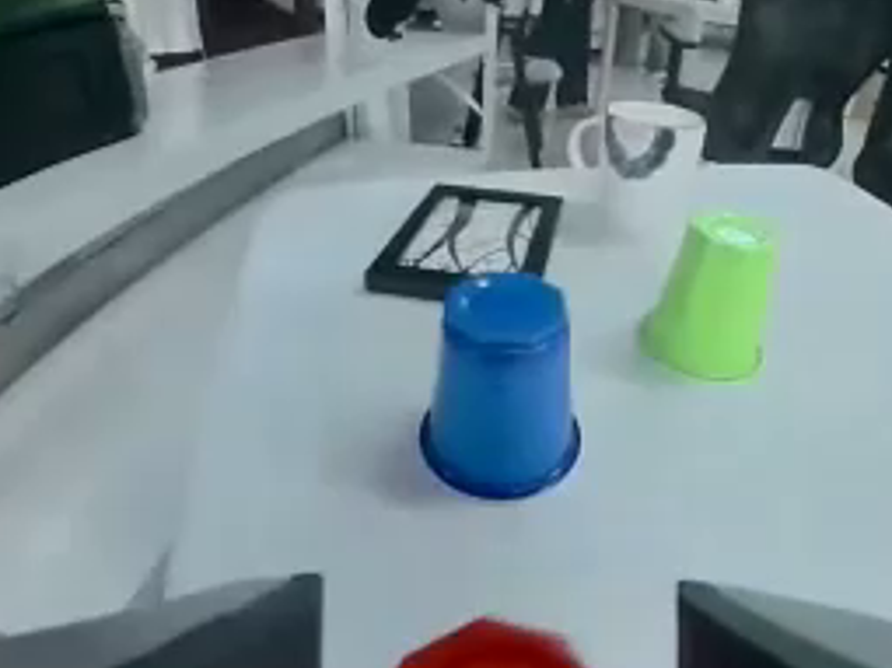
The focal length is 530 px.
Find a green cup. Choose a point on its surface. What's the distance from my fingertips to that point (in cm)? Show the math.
Where the fingertips would meet: pixel (467, 576), depth ≈ 10.7 cm
Green cup: pixel (708, 327), depth ≈ 26.3 cm
Ahead = object depth - fingertip depth = 26.3 - 10.7 = 15.6 cm
Right of the fingertips ≈ 11.5 cm
Down from the fingertips ≈ -5.4 cm
Distance = √(ahead² + right² + down²) = √(15.6² + 11.5² + (-5.4)²) = 20.1 cm
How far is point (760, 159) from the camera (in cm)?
142.6
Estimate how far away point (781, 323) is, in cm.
32.2
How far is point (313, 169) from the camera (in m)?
1.75
